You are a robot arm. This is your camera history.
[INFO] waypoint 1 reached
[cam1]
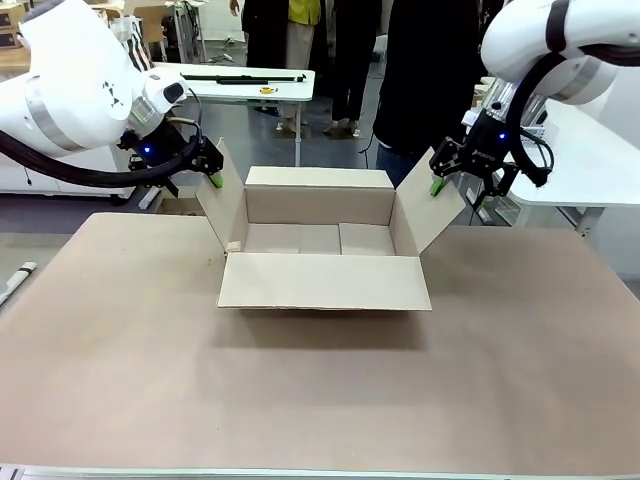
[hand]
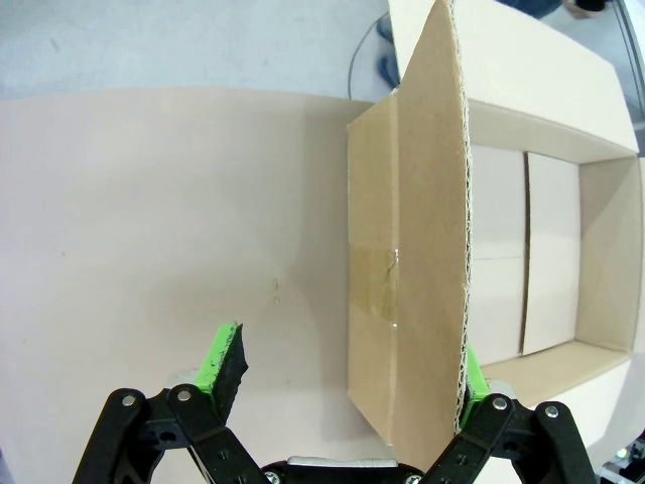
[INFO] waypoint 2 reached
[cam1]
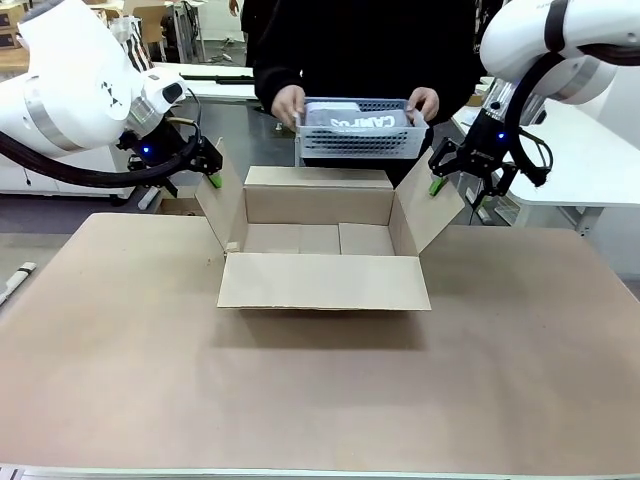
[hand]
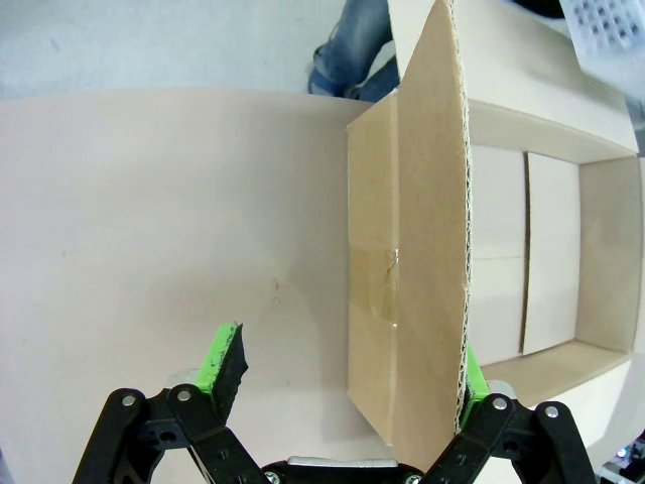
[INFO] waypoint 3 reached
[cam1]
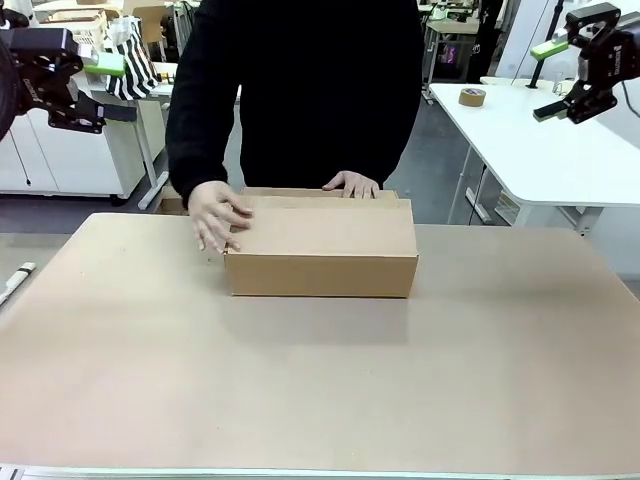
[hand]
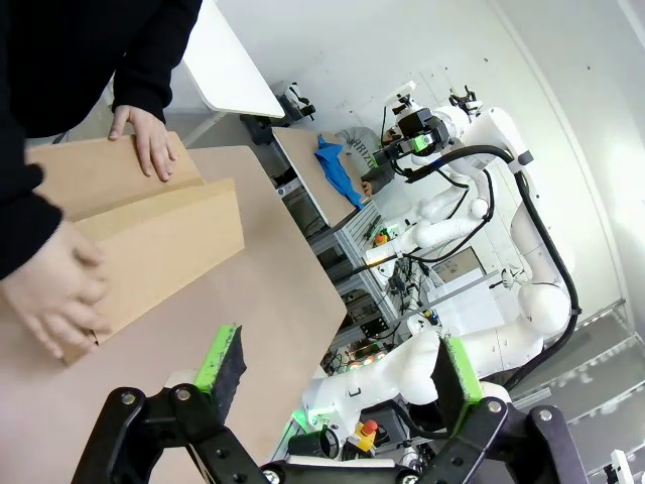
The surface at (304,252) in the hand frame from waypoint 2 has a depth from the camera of 33.7 cm.
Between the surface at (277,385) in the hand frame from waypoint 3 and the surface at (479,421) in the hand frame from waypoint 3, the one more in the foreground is the surface at (479,421) in the hand frame from waypoint 3.
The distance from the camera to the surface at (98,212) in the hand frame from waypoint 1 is 27.6 cm.
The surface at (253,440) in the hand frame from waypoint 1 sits 31.4 cm from the camera.
